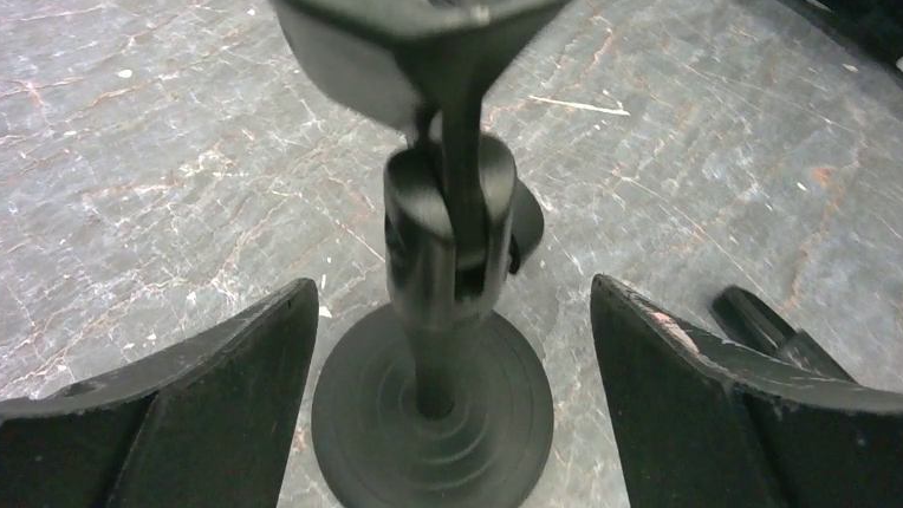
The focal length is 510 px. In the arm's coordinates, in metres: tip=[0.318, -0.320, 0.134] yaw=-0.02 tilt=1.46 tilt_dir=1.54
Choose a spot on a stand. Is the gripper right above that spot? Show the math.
Stand: at (431, 401)
Where the gripper would land: (440, 397)
Offset right in the picture: about -0.005 m
Offset up in the picture: about -0.010 m
Picture right, in the arm's axes = (cos(yaw), sin(yaw)) = (cos(-0.02), sin(-0.02)) = (1.000, -0.020)
Picture up, in the arm's axes = (-sin(yaw), cos(yaw)) = (0.020, 1.000)
Move = offset right * picture right + offset up * picture up = -0.005 * (1.000, -0.020) + (-0.010) * (0.020, 1.000) = (-0.005, -0.010) m
Target = tip + move = (0.318, -0.320) + (-0.005, -0.010) = (0.313, -0.330) m
Distance to move = sqrt((-0.005)^2 + (-0.010)^2) = 0.011 m
Lined up (within 0.02 m)? 0.011 < 0.02, so yes
